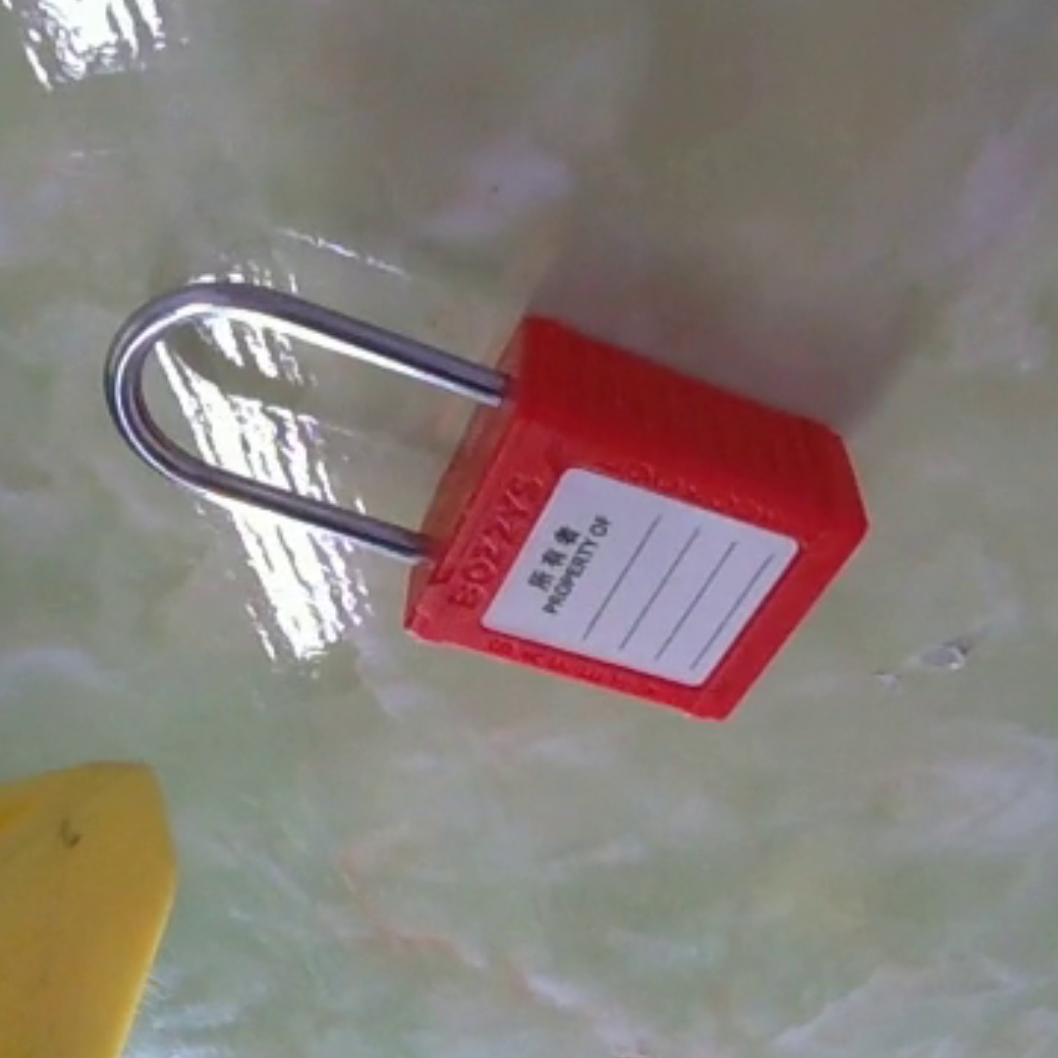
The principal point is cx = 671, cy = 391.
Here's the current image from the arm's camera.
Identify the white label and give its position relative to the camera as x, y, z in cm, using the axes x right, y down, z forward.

(-0.3, 2.3, 13.9)

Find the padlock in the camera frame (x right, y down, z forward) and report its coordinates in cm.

(-0.4, 1.6, 13.4)

